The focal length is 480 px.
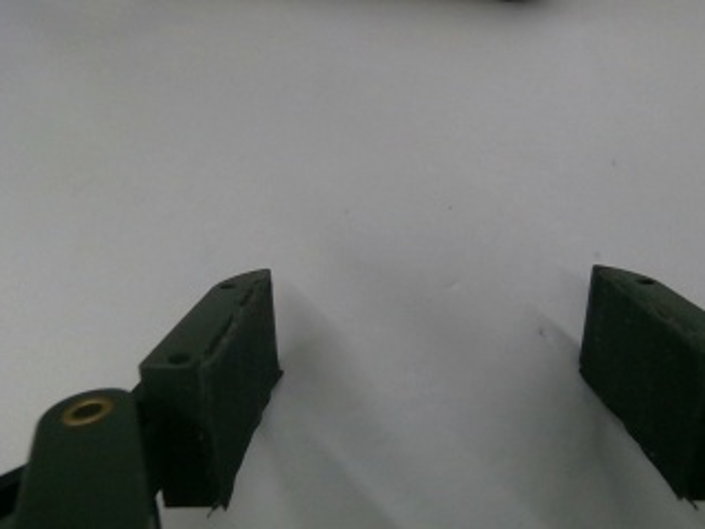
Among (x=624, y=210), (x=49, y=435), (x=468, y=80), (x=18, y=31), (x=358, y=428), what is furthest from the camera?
(x=18, y=31)

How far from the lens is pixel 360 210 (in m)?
0.16

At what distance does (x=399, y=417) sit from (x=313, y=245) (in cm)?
6.0

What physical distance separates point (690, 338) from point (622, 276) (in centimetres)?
2.5

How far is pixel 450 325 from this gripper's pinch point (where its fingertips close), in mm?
31

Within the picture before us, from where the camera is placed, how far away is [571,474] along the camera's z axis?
0.382 feet

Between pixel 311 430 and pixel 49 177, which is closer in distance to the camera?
pixel 311 430

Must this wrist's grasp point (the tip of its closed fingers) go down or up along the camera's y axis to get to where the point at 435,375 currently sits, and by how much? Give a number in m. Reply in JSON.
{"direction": "down", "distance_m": 0.024}

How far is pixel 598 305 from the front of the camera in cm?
10.0

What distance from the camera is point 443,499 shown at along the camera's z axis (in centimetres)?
11.7

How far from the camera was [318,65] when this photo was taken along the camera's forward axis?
19.4 centimetres

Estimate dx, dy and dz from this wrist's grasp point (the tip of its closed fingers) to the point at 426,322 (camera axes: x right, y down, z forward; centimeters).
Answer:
(0.4, 1.1, 2.8)

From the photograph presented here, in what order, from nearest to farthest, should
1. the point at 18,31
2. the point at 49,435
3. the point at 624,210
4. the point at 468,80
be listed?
the point at 49,435
the point at 624,210
the point at 468,80
the point at 18,31

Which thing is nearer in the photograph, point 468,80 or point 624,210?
point 624,210

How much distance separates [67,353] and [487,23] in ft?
0.65

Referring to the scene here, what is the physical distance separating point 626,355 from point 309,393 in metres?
0.08

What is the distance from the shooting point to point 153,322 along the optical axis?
0.479 ft

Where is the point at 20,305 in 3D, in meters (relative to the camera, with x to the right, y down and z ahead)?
(-0.100, 0.012, 0.152)

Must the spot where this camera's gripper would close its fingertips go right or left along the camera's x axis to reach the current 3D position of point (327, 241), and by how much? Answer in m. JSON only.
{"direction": "left", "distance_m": 0.025}

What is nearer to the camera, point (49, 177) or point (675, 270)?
point (675, 270)

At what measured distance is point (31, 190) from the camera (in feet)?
0.57

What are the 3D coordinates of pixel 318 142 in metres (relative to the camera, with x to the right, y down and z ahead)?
(-0.012, -0.044, 0.175)

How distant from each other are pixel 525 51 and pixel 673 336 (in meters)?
0.15

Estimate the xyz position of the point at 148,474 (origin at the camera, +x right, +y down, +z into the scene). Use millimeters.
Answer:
(-25, 26, 61)

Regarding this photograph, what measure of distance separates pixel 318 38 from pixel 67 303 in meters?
0.14

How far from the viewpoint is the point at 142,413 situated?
0.233 feet

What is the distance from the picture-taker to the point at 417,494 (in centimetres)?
11.8
